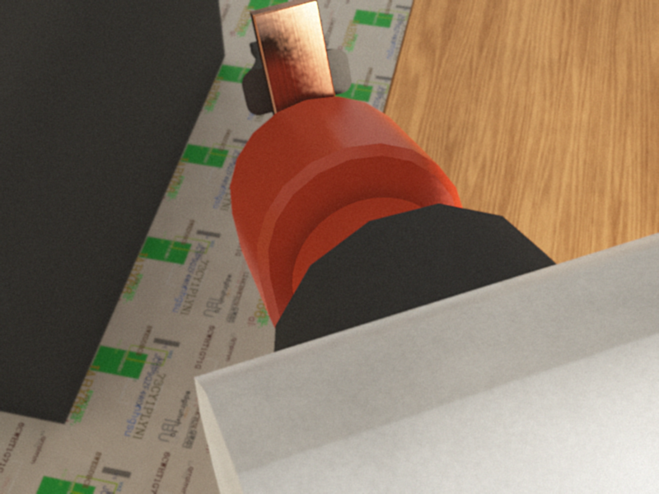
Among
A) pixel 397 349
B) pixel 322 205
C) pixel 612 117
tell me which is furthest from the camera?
pixel 612 117

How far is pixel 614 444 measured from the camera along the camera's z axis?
133 mm

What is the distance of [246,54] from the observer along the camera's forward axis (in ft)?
5.430

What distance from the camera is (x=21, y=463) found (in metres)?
1.188

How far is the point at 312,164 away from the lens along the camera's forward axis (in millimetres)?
253

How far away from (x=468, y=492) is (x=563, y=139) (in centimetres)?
49.2

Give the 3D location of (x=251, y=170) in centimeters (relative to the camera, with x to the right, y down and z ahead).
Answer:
(-2.2, -2.2, 27.8)

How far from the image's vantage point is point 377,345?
6.00 inches

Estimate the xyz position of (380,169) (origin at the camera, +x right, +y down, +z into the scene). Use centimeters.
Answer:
(1.3, -2.0, 25.6)

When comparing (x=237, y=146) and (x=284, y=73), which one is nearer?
(x=284, y=73)

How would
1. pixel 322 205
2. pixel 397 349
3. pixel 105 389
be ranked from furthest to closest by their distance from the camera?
pixel 105 389
pixel 322 205
pixel 397 349

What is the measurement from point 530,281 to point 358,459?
54mm

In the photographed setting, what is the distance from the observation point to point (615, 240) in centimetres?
54.5

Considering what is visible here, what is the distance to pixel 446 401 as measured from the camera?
137 mm

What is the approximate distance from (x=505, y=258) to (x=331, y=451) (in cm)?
7.6

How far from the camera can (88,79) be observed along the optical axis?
111.3cm

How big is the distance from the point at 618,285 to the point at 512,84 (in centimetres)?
48.6

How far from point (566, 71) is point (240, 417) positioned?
1.762 feet

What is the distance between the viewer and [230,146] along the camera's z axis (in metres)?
1.520

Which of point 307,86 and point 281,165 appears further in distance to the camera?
point 307,86

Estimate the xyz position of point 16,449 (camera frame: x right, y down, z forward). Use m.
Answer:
(-0.383, 0.247, 1.200)

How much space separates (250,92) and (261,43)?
0.057 ft

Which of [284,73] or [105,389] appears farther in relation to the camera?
[105,389]
